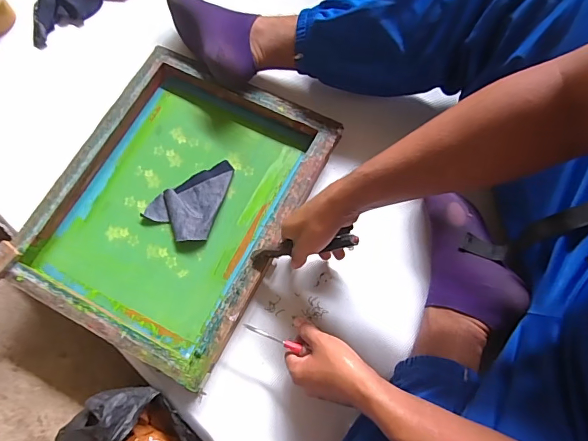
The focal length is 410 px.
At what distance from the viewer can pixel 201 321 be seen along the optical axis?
59.8cm

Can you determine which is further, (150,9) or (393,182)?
(150,9)

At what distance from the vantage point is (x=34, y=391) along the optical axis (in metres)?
0.628

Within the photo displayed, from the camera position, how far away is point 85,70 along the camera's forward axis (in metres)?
0.775

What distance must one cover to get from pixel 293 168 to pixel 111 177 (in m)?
0.302

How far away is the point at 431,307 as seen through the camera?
569mm

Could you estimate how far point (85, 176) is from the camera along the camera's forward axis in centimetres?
64.9

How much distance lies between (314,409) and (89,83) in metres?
0.707

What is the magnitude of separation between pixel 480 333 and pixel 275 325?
0.898ft

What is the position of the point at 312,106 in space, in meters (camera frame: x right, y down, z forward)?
(0.032, -0.202, 0.738)

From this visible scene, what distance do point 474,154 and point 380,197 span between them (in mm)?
105

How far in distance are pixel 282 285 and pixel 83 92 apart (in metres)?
0.541

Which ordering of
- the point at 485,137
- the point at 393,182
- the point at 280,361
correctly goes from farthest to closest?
1. the point at 280,361
2. the point at 393,182
3. the point at 485,137

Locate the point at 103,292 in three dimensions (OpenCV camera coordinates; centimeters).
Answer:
(-29.1, 11.0, 60.8)

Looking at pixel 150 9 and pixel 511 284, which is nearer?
pixel 511 284

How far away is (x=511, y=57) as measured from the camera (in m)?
0.527

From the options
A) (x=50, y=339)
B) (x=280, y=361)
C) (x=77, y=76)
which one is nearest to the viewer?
(x=280, y=361)

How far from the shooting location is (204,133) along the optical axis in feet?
2.283

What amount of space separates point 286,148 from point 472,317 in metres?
0.379

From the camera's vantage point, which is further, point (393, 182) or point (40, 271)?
point (40, 271)

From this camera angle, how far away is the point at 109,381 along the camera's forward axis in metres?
0.619

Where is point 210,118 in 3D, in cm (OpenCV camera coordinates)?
(-14.4, -17.4, 70.3)

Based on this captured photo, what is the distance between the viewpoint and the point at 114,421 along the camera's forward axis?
46.1cm
